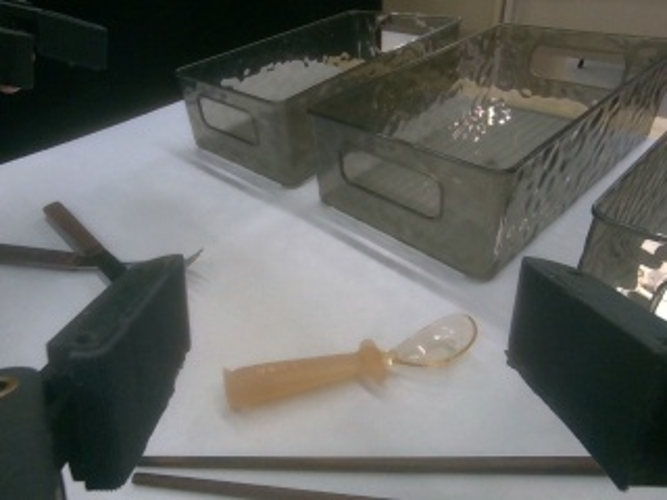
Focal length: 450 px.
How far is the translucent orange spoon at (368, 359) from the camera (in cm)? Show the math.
Actual size ~ 13.4 cm
Edge pixels: (229, 395), (475, 333)
Size in the image = sqrt((475 - 229)**2 + (395 - 333)**2) = 254 px
Distance = focal length * actual size / size in the image = 450 * 13.4 / 254 = 23.7 cm
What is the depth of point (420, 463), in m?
0.192
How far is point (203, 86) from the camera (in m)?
0.396
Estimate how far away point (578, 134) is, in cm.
26.8
